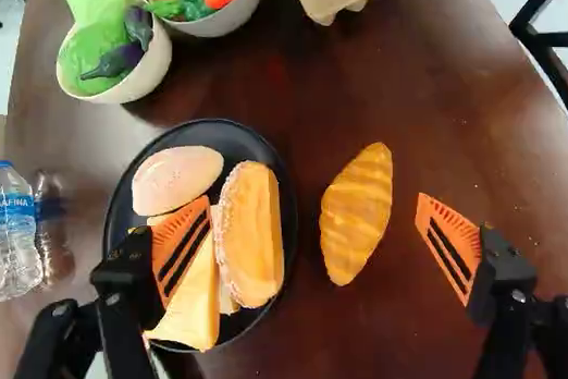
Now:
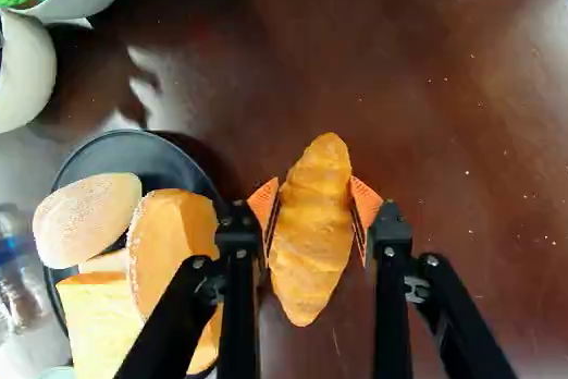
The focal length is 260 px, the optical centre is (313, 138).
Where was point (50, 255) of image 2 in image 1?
[142, 198]
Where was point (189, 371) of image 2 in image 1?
[248, 304]
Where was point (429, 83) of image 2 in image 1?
[453, 122]
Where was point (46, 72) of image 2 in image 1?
[164, 67]
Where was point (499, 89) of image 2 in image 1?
[500, 133]
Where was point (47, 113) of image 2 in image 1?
[146, 98]
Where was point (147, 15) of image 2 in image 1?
[253, 45]
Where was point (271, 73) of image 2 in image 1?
[341, 98]
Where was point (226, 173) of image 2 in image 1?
[293, 163]
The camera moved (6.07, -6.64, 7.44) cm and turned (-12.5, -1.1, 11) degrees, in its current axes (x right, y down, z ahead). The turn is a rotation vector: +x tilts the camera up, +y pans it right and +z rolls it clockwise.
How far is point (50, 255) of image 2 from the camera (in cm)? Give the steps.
Same point in image 1: (142, 198)
Lens distortion: too large to triangulate
Depth by eye ≈ 22.4 cm
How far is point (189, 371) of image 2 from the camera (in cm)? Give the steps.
Same point in image 1: (248, 304)
Lens distortion: small
Corrected for the turn = (248, 304) rotated by (12.5, 1.1, -11) degrees = (284, 240)
Shift in y = 240 − 371 = -131 px
Pixels from centre = 240 − 138 = 102 px
Depth = (focal length × move down − pixels from centre × move ahead) ÷ shift = (260 × (-6.64) − 102 × 7.44) ÷ (-131) = (-1726.4 − 758.88) ÷ (-131) = -2485.28 ÷ (-131) = 19.0 cm
